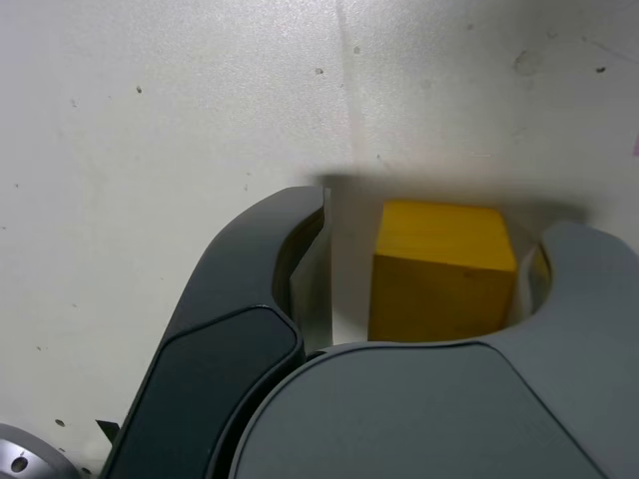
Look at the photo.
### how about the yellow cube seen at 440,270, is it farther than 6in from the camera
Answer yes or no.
No

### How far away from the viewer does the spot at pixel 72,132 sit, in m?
0.157m

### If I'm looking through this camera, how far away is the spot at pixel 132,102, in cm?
14.3cm

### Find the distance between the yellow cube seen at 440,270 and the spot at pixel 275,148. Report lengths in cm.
7.3cm

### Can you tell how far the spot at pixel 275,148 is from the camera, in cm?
14.1cm

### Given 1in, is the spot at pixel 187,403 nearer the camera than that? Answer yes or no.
No

